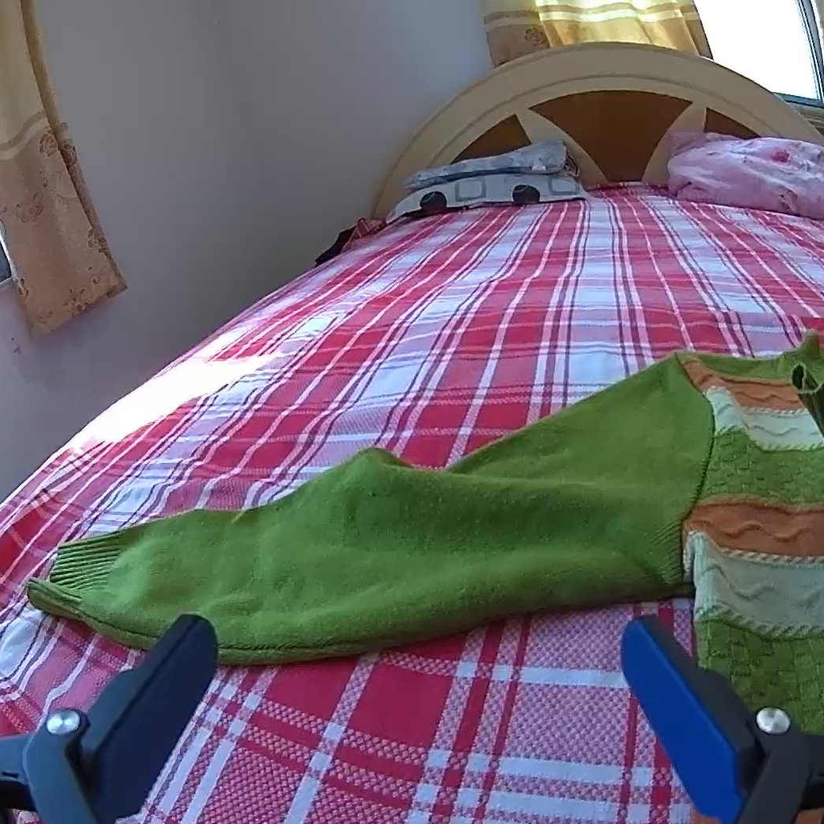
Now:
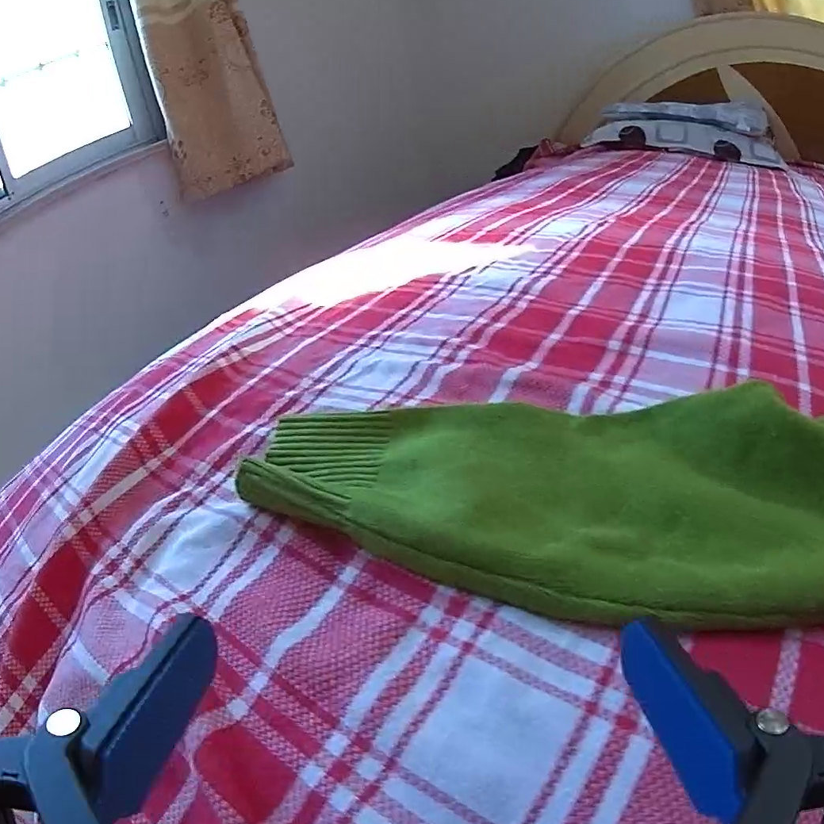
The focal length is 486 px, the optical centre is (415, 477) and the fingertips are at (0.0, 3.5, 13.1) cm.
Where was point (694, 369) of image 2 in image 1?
[363, 443]
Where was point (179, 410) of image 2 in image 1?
[6, 546]
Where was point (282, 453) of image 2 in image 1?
[59, 571]
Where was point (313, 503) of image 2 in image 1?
[66, 605]
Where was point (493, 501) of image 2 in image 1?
[162, 587]
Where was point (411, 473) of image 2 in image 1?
[124, 575]
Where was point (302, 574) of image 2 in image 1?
[66, 653]
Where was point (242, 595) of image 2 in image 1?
[36, 673]
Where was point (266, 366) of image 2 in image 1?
[65, 503]
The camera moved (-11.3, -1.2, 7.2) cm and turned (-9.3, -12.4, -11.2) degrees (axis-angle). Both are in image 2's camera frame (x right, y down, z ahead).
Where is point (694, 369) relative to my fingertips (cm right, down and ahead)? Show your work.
Same point in image 1: (363, 443)
Lens distortion: too large to triangulate
Depth ≈ 23.3 cm
Right of the camera ≈ 15.5 cm
Down from the camera ≈ -6.0 cm
From the fingertips = (right, down, depth) - fingertips = (15.5, -6.0, 23.3) - (0.0, 3.5, 13.1) = (15.5, -9.5, 10.2) cm
Would the fingertips close on that exact spot? no
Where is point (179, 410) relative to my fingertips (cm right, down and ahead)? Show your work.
Same point in image 1: (6, 546)
Lens distortion: too large to triangulate
Depth ≈ 28.5 cm
Right of the camera ≈ -15.2 cm
Down from the camera ≈ -4.4 cm
From the fingertips = (right, down, depth) - fingertips = (-15.2, -4.4, 28.5) - (0.0, 3.5, 13.1) = (-15.2, -7.9, 15.4) cm
Would the fingertips close on that exact spot? no
